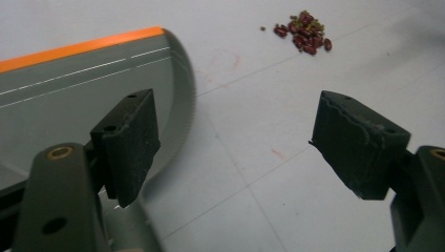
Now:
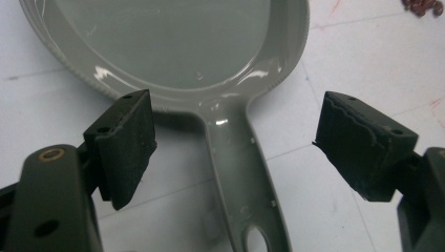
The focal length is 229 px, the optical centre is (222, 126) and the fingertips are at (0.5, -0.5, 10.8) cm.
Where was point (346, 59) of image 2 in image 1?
[252, 109]
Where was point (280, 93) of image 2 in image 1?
[191, 157]
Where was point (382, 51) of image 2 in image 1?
[285, 93]
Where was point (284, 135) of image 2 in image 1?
[202, 196]
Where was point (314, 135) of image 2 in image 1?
[230, 189]
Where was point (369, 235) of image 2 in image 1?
out of view
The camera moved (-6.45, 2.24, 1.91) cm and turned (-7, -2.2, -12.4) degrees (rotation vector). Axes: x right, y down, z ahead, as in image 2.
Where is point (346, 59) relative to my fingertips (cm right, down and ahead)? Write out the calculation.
Same point in image 1: (252, 109)
Lens distortion: small
With the camera's turn undone = (252, 109) rotated by (7, 2.2, 12.4) degrees = (268, 89)
Parallax in x = 268 - 346 = -78 px
Pixels from centre = 268 - 222 = 46 px
Depth = (focal length * move right - pixels from centre * move ahead) / parallax = (229 * (-6.45) - 46 * 1.91) / (-78) = (-1477.05 - 87.86) / (-78) = -1564.91 / (-78) = 20.1 cm
Right of the camera = (x - centre x) * depth / focal length = (346 - 222) * 20.1 / 229 = 10.9 cm
Down from the camera = (y - centre y) * depth / focal length = (59 - 126) * 20.1 / 229 = -5.9 cm
Offset = (right, down, depth) - fingertips = (10.9, -5.9, 20.1) - (0.5, -0.5, 10.8) = (10.4, -5.4, 9.3) cm
Would the fingertips close on that exact spot? no
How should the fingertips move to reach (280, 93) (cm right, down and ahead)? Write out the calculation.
Same point in image 1: (191, 157)
Lens distortion: small
With the camera's turn undone = (191, 157) rotated by (7, 2.2, 12.4) degrees = (197, 123)
Parallax in x = 197 - 280 = -83 px
Pixels from centre = 197 - 222 = -25 px
Depth = (focal length * move right - pixels from centre * move ahead) / parallax = (229 * (-6.45) - (-25) * 1.91) / (-83) = (-1477.05 - (-47.75)) / (-83) = -1429.3 / (-83) = 17.2 cm
Right of the camera = (x - centre x) * depth / focal length = (280 - 222) * 17.2 / 229 = 4.4 cm
Down from the camera = (y - centre y) * depth / focal length = (93 - 126) * 17.2 / 229 = -2.5 cm
Offset = (right, down, depth) - fingertips = (4.4, -2.5, 17.2) - (0.5, -0.5, 10.8) = (3.9, -2.0, 6.4) cm
Would the fingertips close on that exact spot? no
